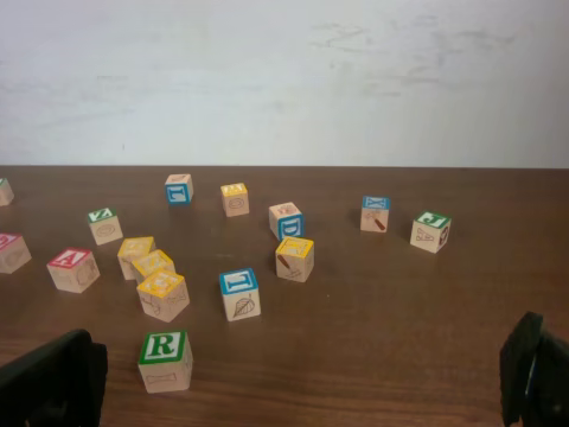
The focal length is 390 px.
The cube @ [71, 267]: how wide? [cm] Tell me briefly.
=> Probably around 4.7 centimeters.
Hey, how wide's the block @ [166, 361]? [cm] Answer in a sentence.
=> It measures about 3.8 centimeters.
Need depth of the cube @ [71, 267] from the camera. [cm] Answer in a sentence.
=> It's roughly 36.7 centimeters from the lens.
